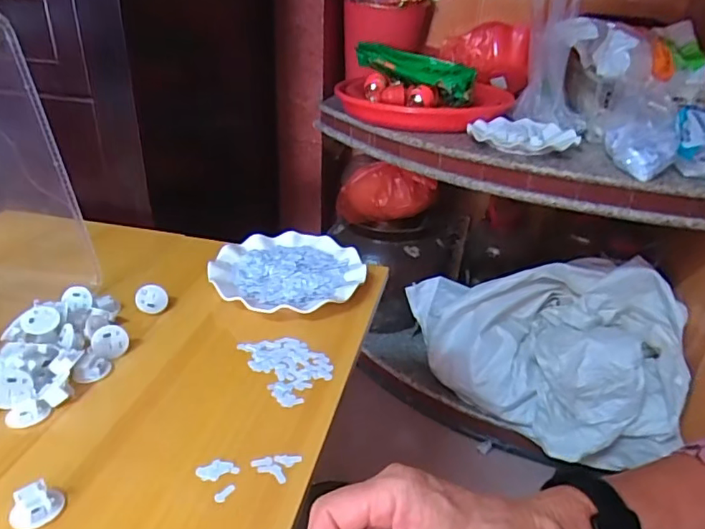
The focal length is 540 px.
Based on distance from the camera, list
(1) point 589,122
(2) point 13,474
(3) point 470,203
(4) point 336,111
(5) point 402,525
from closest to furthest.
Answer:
1. (5) point 402,525
2. (2) point 13,474
3. (1) point 589,122
4. (4) point 336,111
5. (3) point 470,203

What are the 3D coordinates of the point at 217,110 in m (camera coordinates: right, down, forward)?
(-0.293, -0.335, 1.181)

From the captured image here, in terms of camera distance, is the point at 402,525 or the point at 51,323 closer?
the point at 402,525

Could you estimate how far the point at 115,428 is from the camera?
452 millimetres

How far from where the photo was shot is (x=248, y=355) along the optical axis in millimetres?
546

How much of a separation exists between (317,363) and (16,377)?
263 millimetres

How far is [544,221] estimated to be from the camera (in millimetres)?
1260

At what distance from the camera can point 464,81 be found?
3.369 feet

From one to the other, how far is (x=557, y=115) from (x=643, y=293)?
1.197 ft

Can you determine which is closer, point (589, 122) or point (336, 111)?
point (589, 122)

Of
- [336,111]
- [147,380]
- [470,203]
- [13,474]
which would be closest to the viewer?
[13,474]

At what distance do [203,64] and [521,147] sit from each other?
638 mm

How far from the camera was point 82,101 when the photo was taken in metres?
0.786

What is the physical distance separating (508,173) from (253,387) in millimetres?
561

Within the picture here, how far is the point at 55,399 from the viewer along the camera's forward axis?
46.5 cm

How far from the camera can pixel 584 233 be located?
4.070 feet

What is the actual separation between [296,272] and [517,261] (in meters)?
0.981

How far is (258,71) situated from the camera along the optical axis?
3.652ft

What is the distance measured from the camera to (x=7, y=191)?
0.885 m

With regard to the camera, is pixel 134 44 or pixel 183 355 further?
pixel 134 44

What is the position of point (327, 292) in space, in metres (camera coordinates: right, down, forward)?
(-0.029, 0.033, 0.628)

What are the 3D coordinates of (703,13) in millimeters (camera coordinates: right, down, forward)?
(658, -470, 1018)

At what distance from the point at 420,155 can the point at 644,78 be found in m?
0.370
